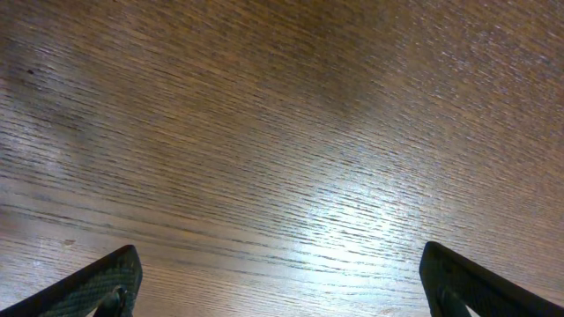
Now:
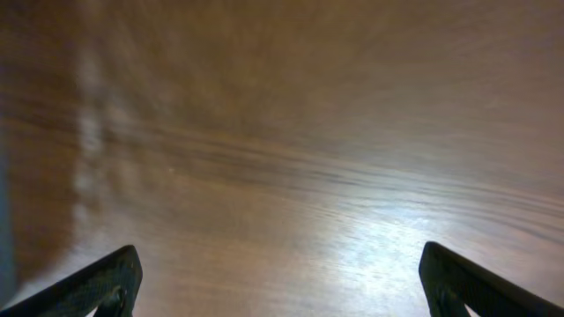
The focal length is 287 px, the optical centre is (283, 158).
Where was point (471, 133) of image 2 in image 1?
[477, 223]
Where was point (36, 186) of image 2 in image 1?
out of view
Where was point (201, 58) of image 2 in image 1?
[104, 104]
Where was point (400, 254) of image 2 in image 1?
out of view
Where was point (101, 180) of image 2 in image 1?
out of view
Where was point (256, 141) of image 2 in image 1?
[191, 217]
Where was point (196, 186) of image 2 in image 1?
hidden
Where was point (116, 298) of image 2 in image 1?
on the gripper
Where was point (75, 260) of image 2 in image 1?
out of view
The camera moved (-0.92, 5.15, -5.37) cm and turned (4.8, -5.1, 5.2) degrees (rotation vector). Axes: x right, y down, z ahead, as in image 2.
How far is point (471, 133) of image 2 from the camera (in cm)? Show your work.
Match in image 1: (477, 223)
Lens distortion: small
With the camera's turn undone = (477, 223) rotated by (-4.8, 5.1, -5.2) degrees = (528, 233)
Shift in y = 233 - 133 = 100 px
Pixels from centre = 233 - 158 = 75 px
Depth = (focal length · move down - pixels from centre · move ahead) / shift = (287 · 5.15 - 75 · (-5.37)) / 100 = (1478.05 - (-402.75)) / 100 = 1880.8 / 100 = 18.8 cm
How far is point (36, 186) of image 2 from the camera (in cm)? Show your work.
Match in image 1: out of view, so can't triangulate
Depth ≈ 19.0 cm
